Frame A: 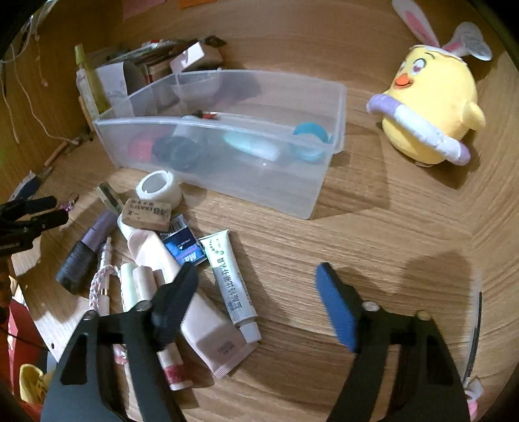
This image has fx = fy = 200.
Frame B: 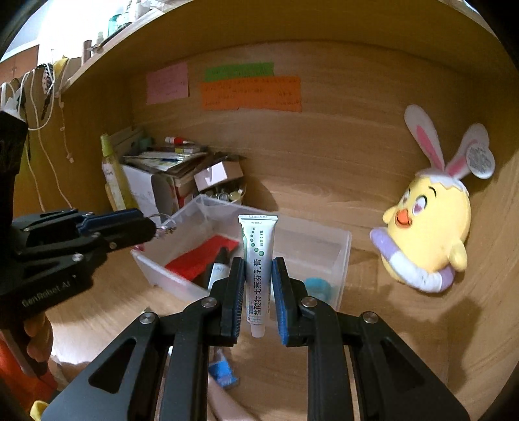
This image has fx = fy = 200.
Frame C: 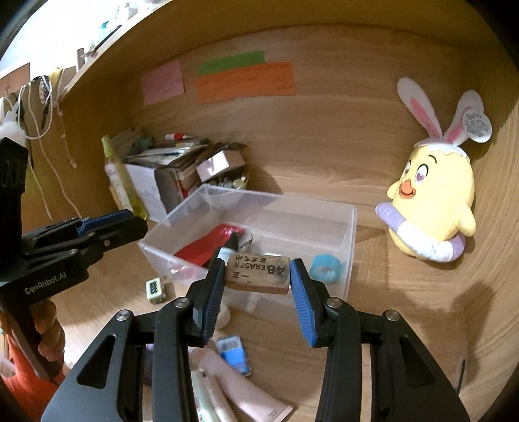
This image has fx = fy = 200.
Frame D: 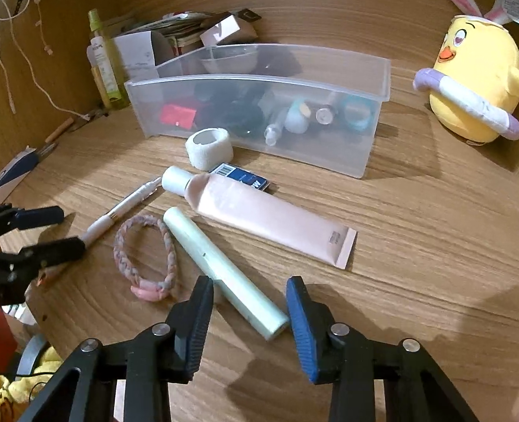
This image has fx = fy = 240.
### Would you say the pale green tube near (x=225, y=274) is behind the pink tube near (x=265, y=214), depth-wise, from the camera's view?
No

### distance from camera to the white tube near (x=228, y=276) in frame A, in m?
Roughly 0.121 metres

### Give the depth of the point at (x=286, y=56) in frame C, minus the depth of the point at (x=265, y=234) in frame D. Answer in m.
0.108 metres

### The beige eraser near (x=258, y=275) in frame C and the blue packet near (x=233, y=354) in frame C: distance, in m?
Roughly 0.132 metres

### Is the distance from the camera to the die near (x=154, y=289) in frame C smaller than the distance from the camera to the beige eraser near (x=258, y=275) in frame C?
No

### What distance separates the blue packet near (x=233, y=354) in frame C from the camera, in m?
Roughly 0.178 metres

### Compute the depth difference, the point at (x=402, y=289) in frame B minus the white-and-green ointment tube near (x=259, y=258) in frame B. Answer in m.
Roughly 0.122 metres

